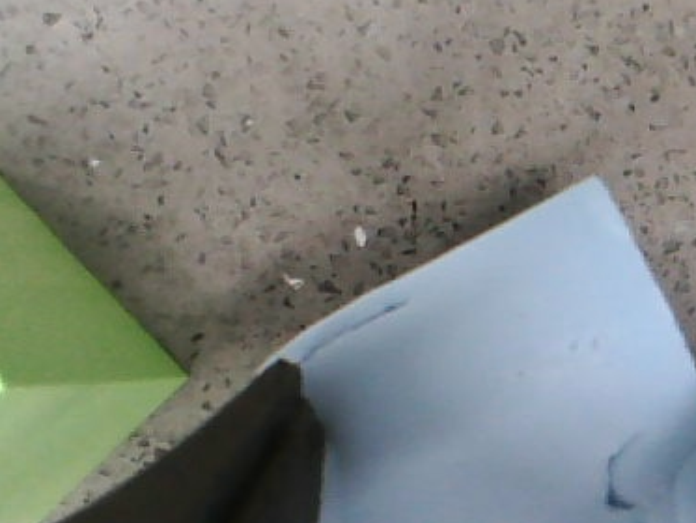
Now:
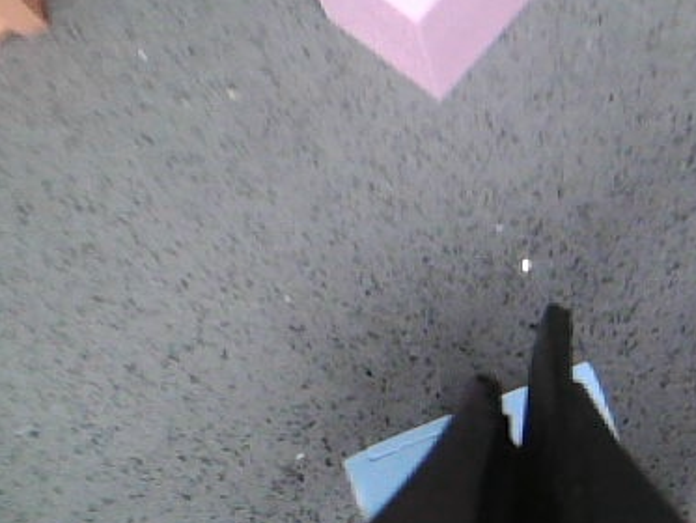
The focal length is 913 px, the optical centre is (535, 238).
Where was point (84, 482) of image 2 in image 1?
[434, 53]
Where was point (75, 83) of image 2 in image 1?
out of view
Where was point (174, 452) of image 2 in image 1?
[586, 40]
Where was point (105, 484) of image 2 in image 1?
[468, 64]
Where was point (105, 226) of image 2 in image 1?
out of view
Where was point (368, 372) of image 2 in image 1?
out of view
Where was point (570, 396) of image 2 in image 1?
on the gripper
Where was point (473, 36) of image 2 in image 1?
out of view
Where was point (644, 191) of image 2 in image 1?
out of view
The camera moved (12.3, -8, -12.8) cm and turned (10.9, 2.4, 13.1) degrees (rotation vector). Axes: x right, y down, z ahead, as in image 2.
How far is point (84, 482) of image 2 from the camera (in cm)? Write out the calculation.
In image 1: (434, 53)
Lens distortion: small
With the camera's turn undone = (434, 53) rotated by (-10.9, -2.4, -13.1) degrees = (378, 259)
Parallax in x = 378 - 84 = 294 px
Pixels from centre = 378 - 535 = -157 px
Depth = (focal length · move right - pixels from centre · move ahead) / parallax = (913 · 12.3 - (-157) · (-12.8)) / 294 = (11229.9 - 2009.6) / 294 = 9220.3 / 294 = 31.4 cm
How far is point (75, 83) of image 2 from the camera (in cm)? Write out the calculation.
In image 1: out of view, so can't triangulate
Depth ≈ 36.5 cm
